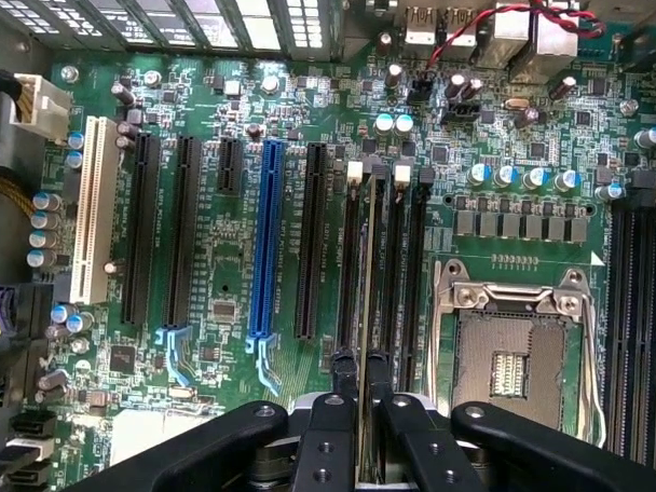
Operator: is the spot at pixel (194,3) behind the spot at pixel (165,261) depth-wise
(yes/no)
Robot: no
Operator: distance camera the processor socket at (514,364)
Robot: 19.5 cm
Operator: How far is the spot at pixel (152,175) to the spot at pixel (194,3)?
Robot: 7.7 cm
